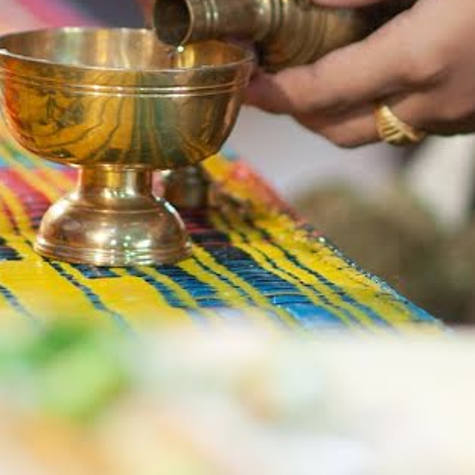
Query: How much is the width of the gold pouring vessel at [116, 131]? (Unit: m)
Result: 0.065 metres
